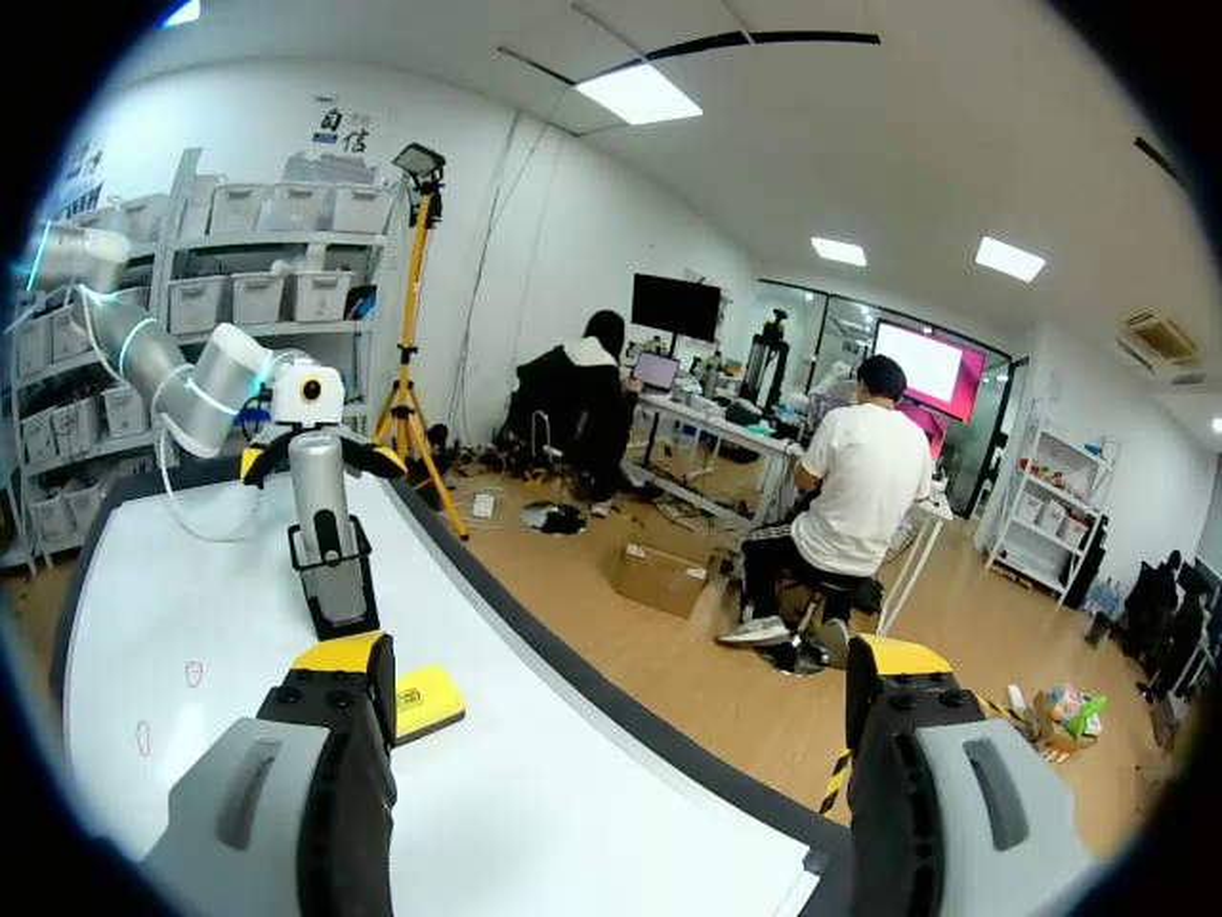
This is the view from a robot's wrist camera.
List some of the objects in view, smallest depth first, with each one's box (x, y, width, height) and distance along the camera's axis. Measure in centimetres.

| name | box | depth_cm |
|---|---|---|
| yellow whiteboard eraser | [395, 665, 71, 80] | 25.3 |
| white plastic storage bin | [332, 183, 59, 52] | 125.6 |
| white plastic storage bin | [294, 271, 57, 52] | 129.1 |
| cardboard box | [617, 514, 97, 105] | 157.0 |
| white desk | [624, 394, 178, 133] | 167.1 |
| yellow tripod | [374, 151, 94, 390] | 179.9 |
| laptop | [632, 352, 48, 42] | 228.7 |
| black computer monitor | [630, 273, 92, 69] | 238.6 |

